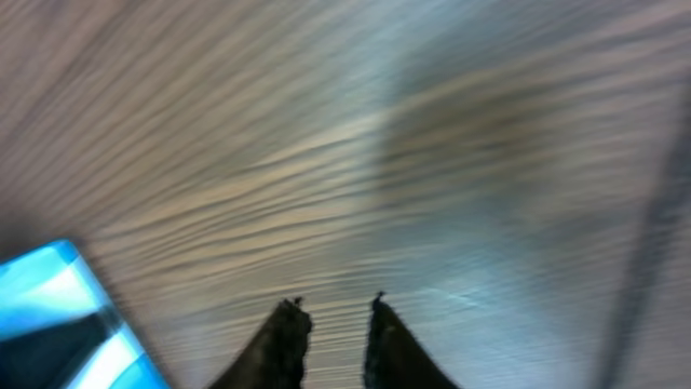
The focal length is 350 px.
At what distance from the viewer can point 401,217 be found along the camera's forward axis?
0.170 meters

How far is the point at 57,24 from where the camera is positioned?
188 millimetres

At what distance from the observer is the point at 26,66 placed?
20.4 cm

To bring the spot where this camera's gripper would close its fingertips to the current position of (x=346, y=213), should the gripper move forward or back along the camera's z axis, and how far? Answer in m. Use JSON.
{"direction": "forward", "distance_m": 0.083}

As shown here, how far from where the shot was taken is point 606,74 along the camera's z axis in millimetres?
129

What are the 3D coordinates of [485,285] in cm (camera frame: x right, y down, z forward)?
(7.0, 4.5, 17.0)

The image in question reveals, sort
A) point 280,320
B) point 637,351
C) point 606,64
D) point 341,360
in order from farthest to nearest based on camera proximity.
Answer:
point 341,360
point 637,351
point 606,64
point 280,320

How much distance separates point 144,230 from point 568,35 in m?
0.243

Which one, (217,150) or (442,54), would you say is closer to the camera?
(442,54)

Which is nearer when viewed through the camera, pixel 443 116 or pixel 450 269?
pixel 443 116

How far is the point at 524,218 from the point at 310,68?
0.117 meters

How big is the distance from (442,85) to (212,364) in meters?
0.235

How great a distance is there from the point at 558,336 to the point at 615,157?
8.9cm

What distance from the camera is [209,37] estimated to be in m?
0.167

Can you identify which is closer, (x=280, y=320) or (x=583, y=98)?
(x=280, y=320)

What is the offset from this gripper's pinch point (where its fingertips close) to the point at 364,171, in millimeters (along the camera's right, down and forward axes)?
(11, -45, 72)

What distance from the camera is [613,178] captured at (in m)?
0.140

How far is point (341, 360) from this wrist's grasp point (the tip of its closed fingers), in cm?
13.3

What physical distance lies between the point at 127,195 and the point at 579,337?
0.849 ft

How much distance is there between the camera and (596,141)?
0.449 ft

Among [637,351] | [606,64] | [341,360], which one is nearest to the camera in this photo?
[606,64]

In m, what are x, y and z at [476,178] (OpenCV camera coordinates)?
(0.059, -0.006, 0.154)

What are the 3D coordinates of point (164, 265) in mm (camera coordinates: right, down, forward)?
(-115, 47, 225)

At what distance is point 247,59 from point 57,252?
0.655ft

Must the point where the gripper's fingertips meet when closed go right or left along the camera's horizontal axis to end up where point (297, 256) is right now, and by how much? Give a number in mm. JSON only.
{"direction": "left", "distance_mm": 25}

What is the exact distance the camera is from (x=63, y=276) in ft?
0.793

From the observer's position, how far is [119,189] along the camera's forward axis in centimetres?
21.5
